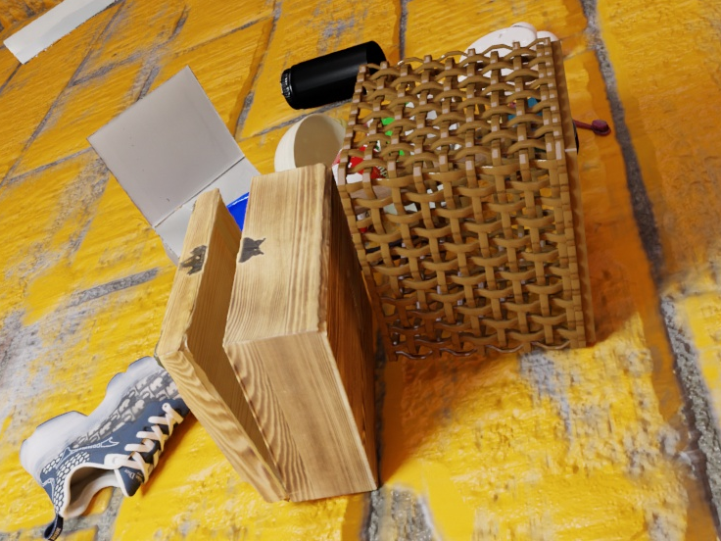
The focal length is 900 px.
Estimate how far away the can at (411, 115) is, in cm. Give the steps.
Opposite edges: (362, 151), (442, 112)
Real span across the line of sight ≈ 12.6 cm
Apparent span = √((442 - 362)² + (151 - 112)²) = 89 px
Depth = focal length · real span / apparent span = 900 · 12.6 / 89 = 127.4 cm
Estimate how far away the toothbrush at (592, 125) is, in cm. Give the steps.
Opposite edges: (527, 101), (610, 128)
Real span across the line of sight ≈ 12.2 cm
Apparent span = √((610 - 527)² + (128 - 101)²) = 87 px
Depth = focal length · real span / apparent span = 900 · 12.2 / 87 = 126.2 cm
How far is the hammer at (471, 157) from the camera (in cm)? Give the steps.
Opposite edges: (339, 152), (575, 152)
Real span across the line of sight ≈ 29.4 cm
Apparent span = 575 - 339 = 236 px
Depth = focal length · real span / apparent span = 900 · 29.4 / 236 = 112.1 cm
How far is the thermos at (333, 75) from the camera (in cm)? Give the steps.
Opposite edges: (281, 92), (386, 60)
Real span across the line of sight ≈ 19.4 cm
Apparent span = √((386 - 281)² + (92 - 60)²) = 110 px
Depth = focal length · real span / apparent span = 900 · 19.4 / 110 = 158.7 cm
